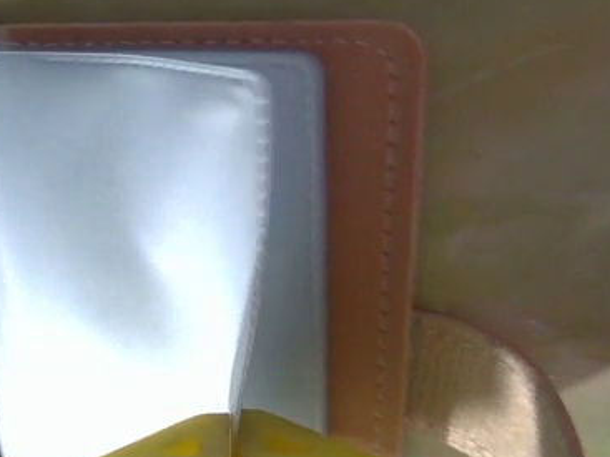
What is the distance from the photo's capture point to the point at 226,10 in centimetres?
8.5

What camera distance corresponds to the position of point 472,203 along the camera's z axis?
8.9 cm

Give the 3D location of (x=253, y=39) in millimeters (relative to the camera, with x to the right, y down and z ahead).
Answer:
(-7, -25, 85)

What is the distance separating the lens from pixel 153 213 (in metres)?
0.10

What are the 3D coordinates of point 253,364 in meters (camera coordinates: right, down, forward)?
(-0.008, 0.021, 0.103)

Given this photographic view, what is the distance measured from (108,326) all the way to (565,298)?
0.227 ft

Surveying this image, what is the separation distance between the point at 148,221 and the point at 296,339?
0.03 meters

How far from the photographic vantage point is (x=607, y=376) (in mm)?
95

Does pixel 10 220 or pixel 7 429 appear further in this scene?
pixel 7 429

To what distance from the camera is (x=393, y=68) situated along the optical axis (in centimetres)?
8.3

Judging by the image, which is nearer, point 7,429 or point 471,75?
point 471,75

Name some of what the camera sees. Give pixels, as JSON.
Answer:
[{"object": "clear sleeve", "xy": [100, 223]}]

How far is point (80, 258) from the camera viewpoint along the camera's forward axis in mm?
102

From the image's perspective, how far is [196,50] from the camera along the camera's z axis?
0.281ft

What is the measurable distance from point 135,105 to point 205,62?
0.01m

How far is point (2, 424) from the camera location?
123 millimetres
